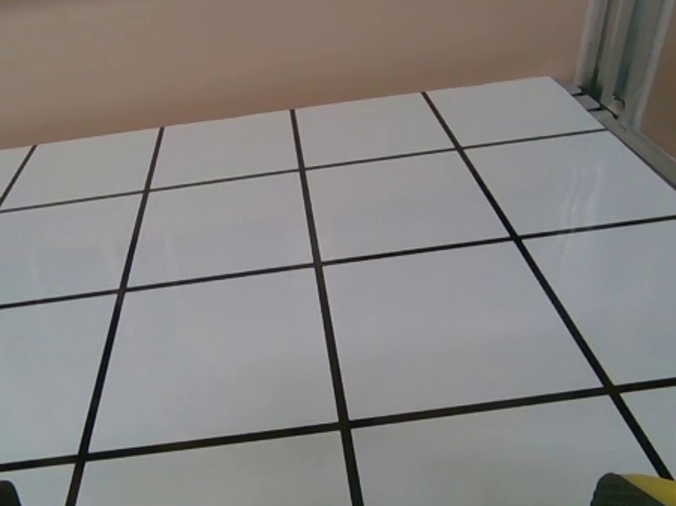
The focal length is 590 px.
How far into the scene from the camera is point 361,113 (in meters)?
0.44

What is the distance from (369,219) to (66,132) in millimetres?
276

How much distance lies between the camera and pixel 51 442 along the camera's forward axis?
0.22m

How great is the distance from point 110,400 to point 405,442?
0.393 feet

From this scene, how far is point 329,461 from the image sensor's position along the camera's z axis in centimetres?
20.5

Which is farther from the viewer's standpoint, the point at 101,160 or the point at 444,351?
the point at 101,160

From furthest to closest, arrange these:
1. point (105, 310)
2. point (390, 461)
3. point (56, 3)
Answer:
1. point (56, 3)
2. point (105, 310)
3. point (390, 461)

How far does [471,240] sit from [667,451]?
134 millimetres

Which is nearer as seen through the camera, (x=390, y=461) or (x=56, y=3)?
(x=390, y=461)

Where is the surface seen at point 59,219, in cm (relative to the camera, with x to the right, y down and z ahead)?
(-17.1, -2.1, 35.2)

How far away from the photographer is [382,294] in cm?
27.6

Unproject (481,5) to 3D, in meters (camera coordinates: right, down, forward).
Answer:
(0.103, -0.179, 0.449)

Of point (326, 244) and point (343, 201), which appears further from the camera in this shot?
point (343, 201)

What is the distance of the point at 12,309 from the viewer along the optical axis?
11.22 inches

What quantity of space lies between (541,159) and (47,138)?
365 millimetres

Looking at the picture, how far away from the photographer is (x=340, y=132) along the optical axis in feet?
1.37

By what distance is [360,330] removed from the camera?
0.26 meters

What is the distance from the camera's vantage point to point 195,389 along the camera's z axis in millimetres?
235

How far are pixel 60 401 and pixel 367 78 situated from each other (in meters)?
0.34

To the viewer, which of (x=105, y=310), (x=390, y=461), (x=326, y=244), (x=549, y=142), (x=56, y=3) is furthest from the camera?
(x=56, y=3)

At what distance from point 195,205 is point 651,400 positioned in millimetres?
252

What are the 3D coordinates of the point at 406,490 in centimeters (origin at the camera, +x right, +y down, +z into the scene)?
(2.3, 7.9, 19.5)

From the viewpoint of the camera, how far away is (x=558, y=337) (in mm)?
247
